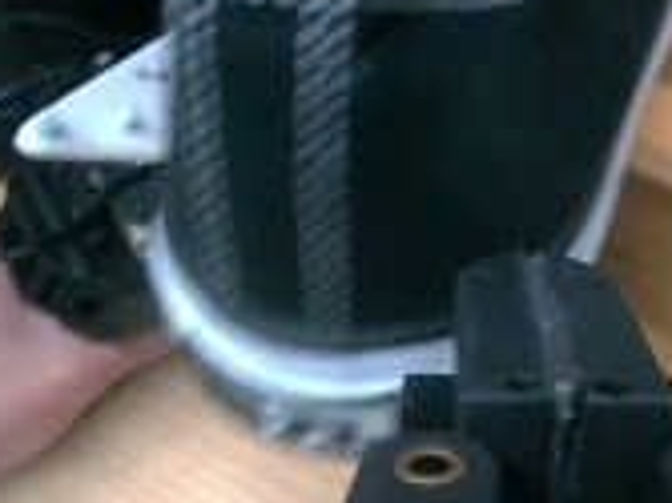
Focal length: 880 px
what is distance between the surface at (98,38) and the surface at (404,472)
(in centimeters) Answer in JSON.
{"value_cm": 30}
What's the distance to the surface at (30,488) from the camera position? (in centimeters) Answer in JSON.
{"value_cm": 36}
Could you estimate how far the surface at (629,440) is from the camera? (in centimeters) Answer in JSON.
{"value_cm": 8}
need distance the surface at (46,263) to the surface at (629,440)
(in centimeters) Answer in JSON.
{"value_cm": 25}
